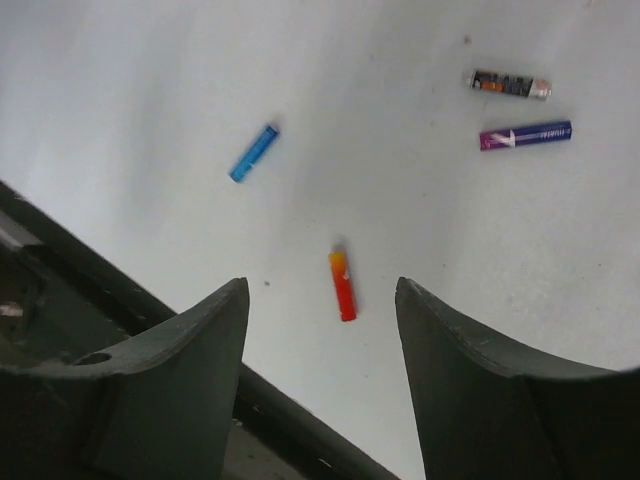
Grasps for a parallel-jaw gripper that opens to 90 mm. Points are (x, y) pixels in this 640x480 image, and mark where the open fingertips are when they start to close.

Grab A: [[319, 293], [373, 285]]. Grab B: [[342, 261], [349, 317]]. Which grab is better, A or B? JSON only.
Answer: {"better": "A", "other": "too_narrow"}

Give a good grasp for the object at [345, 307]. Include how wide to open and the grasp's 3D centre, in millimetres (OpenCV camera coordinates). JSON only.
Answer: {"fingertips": [[322, 289], [369, 282]], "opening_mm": 32, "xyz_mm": [13, 28, 250]}

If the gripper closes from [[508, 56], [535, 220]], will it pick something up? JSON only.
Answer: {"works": false, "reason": "blocked"}

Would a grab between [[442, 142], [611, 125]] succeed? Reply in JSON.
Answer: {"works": true}

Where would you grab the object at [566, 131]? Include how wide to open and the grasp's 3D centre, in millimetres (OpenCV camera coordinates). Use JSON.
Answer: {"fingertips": [[437, 147], [618, 127]], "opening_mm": 89, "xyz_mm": [107, -56, 210]}

